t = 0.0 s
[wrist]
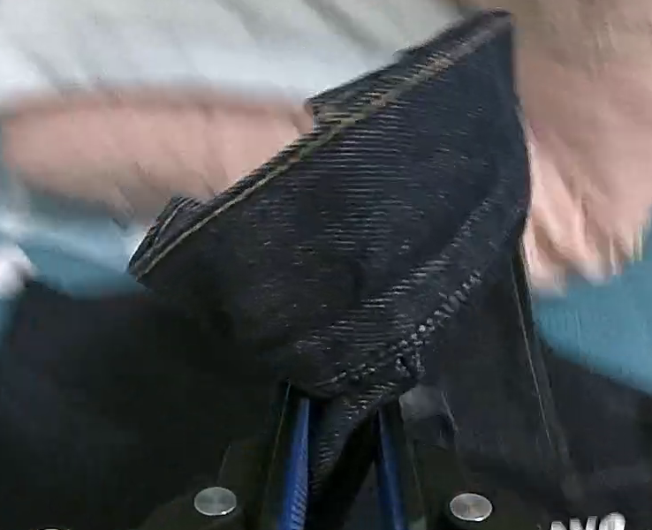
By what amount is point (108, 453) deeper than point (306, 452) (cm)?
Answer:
12.4 centimetres.
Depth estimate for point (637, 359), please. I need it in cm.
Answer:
33.6 centimetres.
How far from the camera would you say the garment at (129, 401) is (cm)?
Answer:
23.3 centimetres.
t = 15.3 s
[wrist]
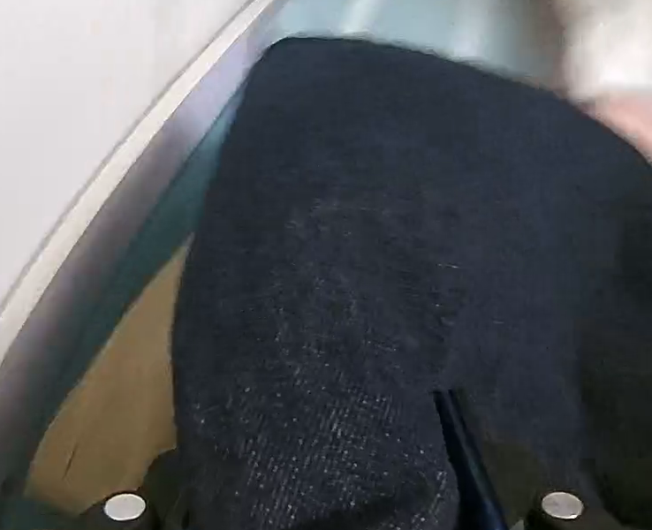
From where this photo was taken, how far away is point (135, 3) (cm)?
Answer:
22.9 centimetres.
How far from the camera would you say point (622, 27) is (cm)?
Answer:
37.9 centimetres.
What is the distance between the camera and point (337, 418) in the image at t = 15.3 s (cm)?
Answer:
10.7 centimetres.
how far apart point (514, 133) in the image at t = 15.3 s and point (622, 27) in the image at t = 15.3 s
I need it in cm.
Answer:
27.6 centimetres.
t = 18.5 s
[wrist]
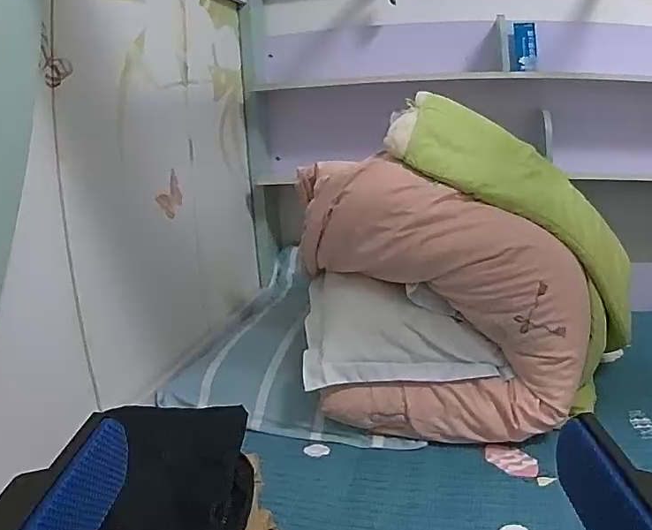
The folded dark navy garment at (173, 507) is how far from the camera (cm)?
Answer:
53.4 centimetres.
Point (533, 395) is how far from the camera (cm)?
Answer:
77.4 centimetres.
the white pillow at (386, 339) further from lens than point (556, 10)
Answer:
No.
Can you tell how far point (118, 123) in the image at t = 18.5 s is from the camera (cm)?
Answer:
78.5 centimetres.
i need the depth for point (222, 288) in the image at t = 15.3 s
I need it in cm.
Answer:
13.4 centimetres.
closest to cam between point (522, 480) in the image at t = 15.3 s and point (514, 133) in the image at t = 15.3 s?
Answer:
Point (522, 480) in the image at t = 15.3 s.
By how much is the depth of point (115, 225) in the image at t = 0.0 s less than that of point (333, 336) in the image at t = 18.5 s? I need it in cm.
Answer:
50.9 centimetres.
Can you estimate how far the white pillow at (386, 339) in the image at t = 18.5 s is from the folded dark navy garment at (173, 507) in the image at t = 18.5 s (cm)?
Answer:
41.9 centimetres.
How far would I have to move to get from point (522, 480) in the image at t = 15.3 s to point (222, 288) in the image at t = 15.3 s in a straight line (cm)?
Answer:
8.3 centimetres.
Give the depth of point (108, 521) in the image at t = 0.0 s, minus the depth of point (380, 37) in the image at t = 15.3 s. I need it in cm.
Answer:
-24.6 centimetres.
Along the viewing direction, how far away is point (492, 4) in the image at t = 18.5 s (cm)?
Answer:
110.2 centimetres.
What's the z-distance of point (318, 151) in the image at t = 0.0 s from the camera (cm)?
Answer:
7.5 centimetres.
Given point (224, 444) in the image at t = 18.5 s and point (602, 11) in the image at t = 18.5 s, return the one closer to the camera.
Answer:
Point (224, 444) in the image at t = 18.5 s.
